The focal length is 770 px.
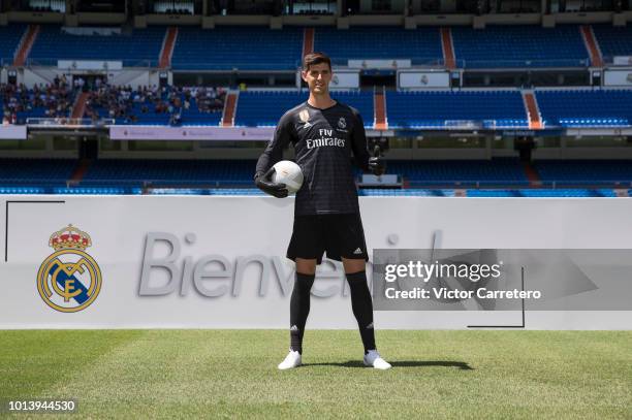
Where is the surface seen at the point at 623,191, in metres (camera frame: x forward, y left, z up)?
(27.03, -10.82, 0.65)

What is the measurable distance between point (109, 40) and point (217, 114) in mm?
7904

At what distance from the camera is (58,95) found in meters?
33.1

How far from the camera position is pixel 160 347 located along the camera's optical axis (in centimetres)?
565

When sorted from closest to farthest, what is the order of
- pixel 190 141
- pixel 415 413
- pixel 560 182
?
pixel 415 413 < pixel 560 182 < pixel 190 141

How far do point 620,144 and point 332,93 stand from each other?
1271 cm

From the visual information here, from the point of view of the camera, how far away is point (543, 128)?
3069cm

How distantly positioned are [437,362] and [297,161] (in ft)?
5.03

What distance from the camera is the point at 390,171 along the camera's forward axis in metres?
31.9

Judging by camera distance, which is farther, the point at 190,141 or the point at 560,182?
the point at 190,141

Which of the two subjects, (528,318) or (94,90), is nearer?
(528,318)

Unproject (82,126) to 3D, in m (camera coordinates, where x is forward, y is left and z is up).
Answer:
(31.06, 9.47, 3.39)

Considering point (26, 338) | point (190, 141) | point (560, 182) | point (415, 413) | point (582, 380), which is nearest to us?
point (415, 413)

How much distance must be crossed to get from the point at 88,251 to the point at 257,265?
62.6 inches

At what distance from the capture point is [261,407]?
11.1 feet

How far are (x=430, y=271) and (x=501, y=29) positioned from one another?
32.5 metres

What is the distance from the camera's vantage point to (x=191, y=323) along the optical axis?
281 inches

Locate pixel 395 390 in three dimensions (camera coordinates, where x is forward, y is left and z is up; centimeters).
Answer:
(379, -39, -89)

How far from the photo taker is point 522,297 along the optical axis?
705cm

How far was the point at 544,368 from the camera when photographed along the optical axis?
14.8 feet

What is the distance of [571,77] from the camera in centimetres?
3450

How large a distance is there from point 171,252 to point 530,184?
2302 cm

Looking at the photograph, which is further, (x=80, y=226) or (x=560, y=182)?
(x=560, y=182)
